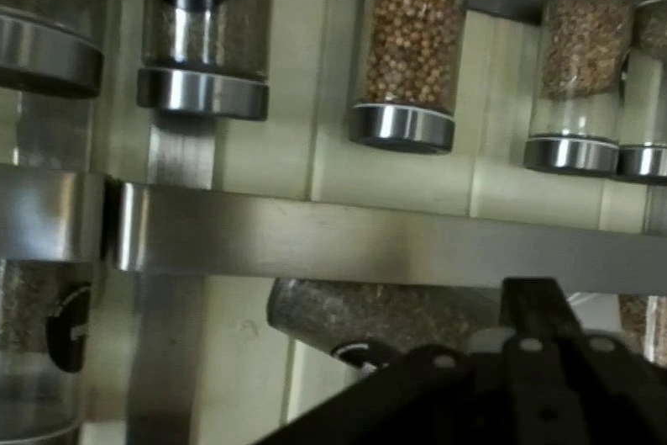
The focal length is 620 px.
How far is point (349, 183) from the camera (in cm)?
28.1
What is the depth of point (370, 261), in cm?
19.8
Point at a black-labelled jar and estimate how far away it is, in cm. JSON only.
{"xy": [202, 78], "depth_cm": 20.4}
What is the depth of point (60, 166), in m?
0.231
